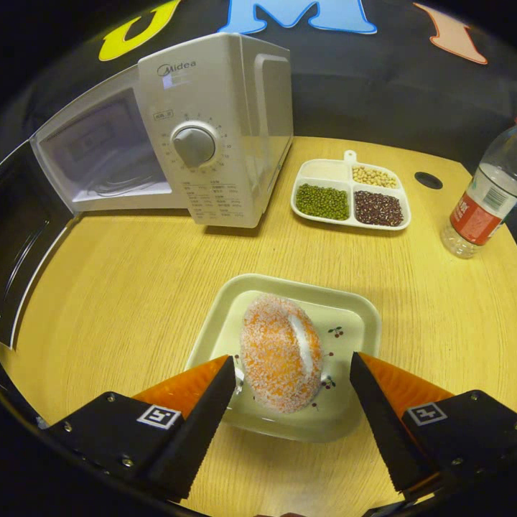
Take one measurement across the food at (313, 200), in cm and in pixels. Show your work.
True span ~ 6.8 cm
Edges: (295, 197), (347, 206)
Span in the image = sqrt((347 - 295)**2 + (206 - 197)**2) = 53 px
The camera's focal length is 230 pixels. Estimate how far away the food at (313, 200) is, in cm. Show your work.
Distance = focal length * true span / span in the image = 230 * 6.8 / 53 = 29.5 cm
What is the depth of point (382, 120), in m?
0.356
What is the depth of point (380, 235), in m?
0.262
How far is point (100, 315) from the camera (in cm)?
20.3
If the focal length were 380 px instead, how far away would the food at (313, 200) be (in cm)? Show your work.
Distance = focal length * true span / span in the image = 380 * 6.8 / 53 = 48.8 cm
